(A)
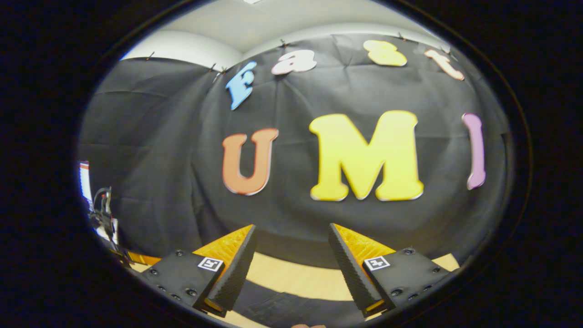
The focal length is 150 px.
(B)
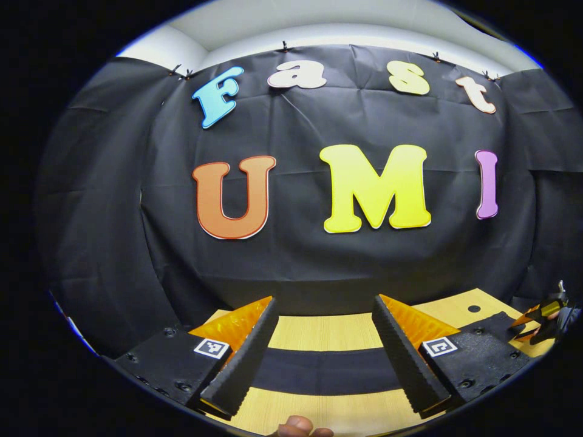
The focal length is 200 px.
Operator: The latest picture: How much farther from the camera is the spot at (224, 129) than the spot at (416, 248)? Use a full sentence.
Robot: Subtracting the depth of the spot at (416, 248) from that of the spot at (224, 129) gives 13.7 cm.
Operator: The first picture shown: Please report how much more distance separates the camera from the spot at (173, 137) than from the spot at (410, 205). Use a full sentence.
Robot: With the spot at (410, 205) set to zero depth, the spot at (173, 137) sits at 37.5 cm.
